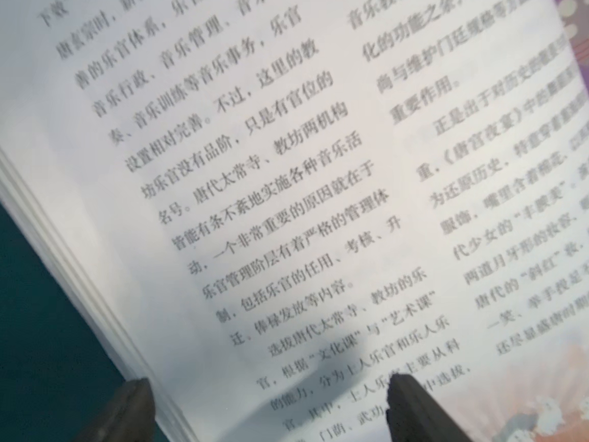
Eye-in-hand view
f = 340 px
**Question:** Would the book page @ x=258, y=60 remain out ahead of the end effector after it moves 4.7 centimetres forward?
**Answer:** No

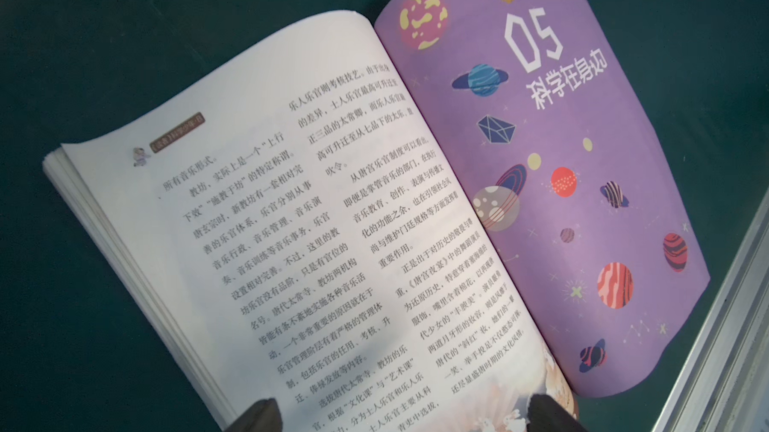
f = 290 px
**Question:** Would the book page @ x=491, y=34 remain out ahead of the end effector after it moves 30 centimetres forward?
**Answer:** No

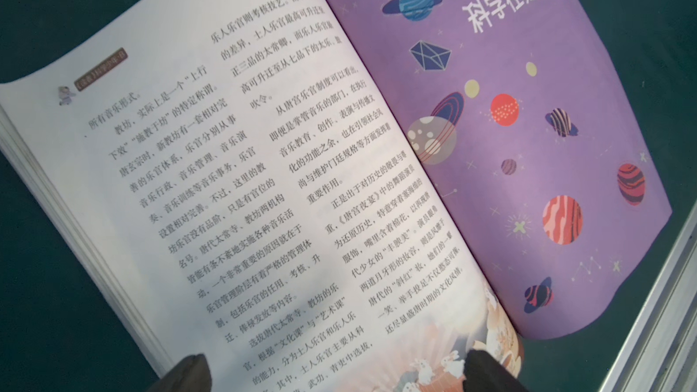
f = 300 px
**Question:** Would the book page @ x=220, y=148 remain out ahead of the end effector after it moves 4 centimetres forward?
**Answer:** Yes

